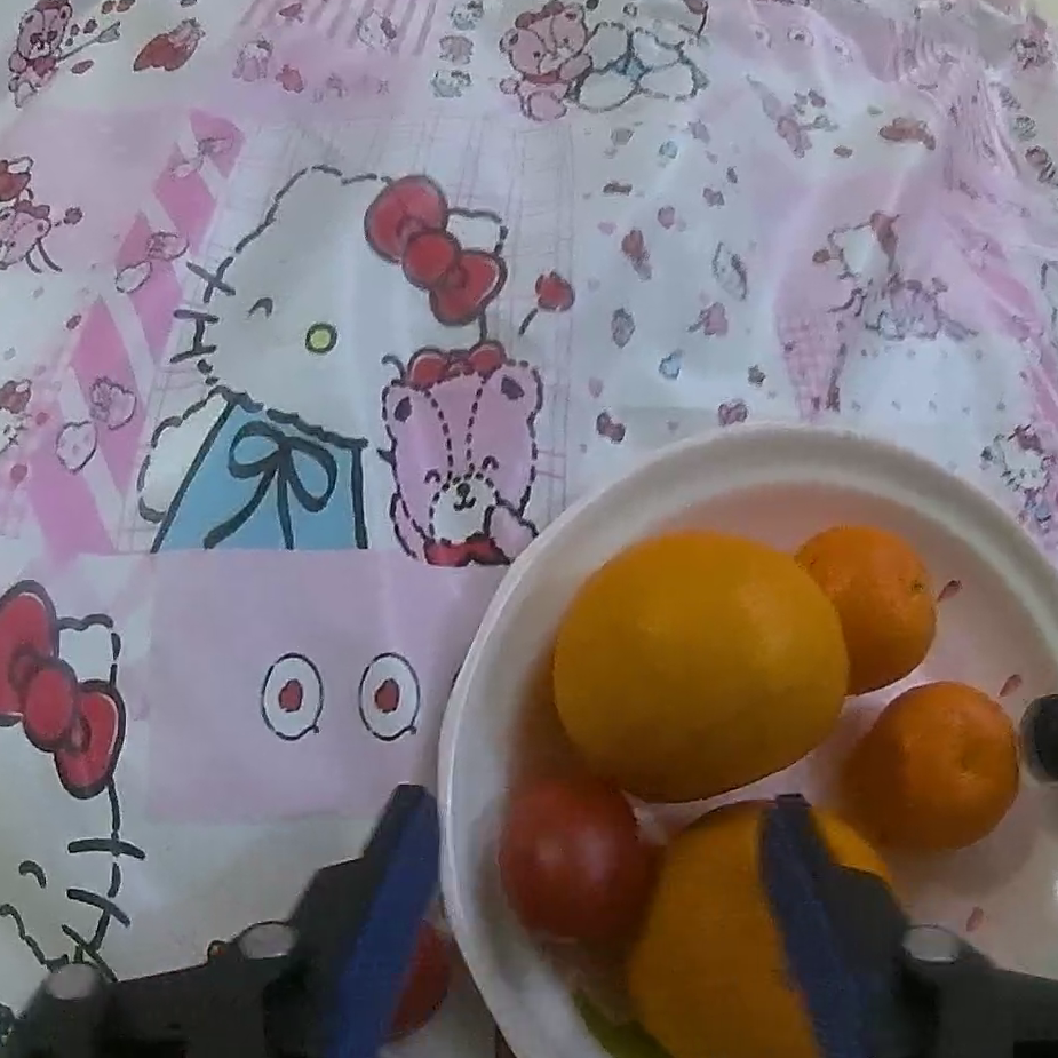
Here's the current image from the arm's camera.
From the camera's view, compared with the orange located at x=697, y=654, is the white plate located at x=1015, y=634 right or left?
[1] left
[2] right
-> [2] right
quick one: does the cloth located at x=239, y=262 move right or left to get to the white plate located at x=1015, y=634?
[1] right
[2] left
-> [1] right
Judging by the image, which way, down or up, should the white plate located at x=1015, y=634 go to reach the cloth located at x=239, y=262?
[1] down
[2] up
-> [2] up
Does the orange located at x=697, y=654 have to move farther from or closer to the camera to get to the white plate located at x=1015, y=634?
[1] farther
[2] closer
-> [1] farther
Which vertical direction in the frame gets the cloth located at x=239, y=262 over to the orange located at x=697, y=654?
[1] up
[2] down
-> [2] down
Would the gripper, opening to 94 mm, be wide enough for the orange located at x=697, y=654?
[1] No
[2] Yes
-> [2] Yes
